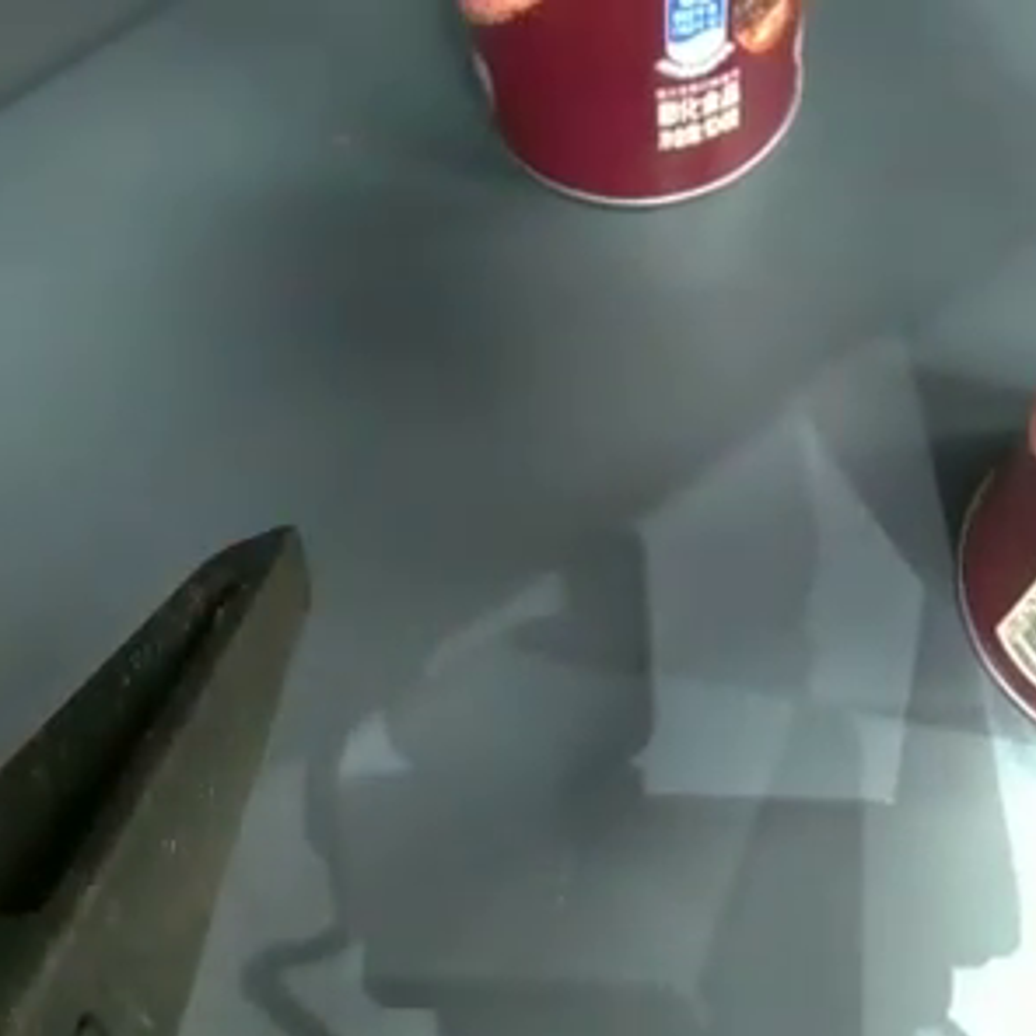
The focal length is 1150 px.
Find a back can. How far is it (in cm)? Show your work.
Position in the image: (645, 85)
Opposite edges: (491, 103), (796, 103)
Size in the image = 796 - 491 = 305 px
Actual size ≈ 6.1 cm
Distance from the camera = focal length · actual size / size in the image = 1150 · 6.1 / 305 = 23.0 cm
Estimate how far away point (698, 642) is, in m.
0.209
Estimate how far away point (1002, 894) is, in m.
0.195
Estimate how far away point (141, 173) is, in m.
0.244
